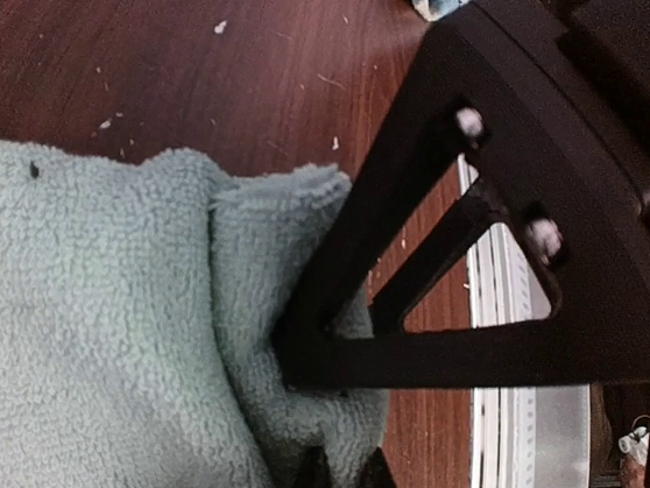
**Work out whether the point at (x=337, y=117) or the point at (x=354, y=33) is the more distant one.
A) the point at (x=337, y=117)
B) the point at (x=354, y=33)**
B

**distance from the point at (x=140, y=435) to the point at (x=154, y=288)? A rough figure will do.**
3 cm

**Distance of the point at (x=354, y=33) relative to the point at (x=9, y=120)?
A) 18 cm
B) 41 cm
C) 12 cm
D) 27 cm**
A

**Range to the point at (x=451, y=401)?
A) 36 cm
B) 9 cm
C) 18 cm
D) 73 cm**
C

